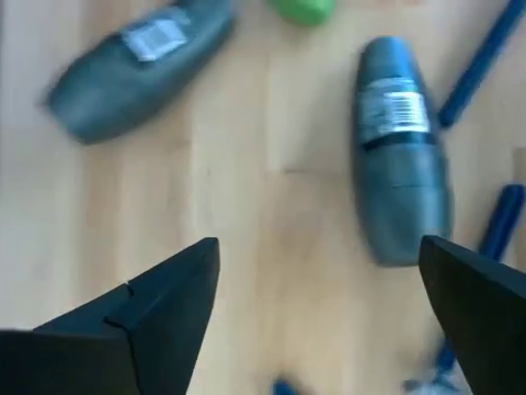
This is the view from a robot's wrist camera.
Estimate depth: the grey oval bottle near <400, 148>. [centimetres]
about 15.4 cm
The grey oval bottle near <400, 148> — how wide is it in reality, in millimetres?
about 41 mm
